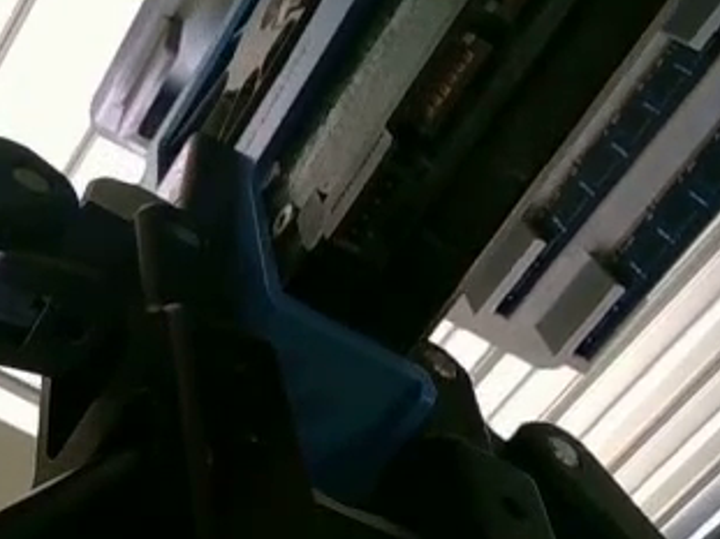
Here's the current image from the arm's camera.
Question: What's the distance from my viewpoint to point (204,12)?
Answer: The camera sees point (204,12) at a depth of 28.3 cm.

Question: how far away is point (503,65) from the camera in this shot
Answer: The range from the camera to point (503,65) is 11.8 cm.

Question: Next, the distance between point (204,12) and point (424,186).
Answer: Measured point to point, point (204,12) and point (424,186) are 18.4 cm apart.

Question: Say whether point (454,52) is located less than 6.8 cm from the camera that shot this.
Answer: nope

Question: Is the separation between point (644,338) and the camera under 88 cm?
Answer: yep

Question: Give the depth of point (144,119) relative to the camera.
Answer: The estimated depth of point (144,119) from the camera is 28.2 cm.

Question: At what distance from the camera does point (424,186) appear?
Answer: The distance between the camera and point (424,186) comes out to 12.3 cm.

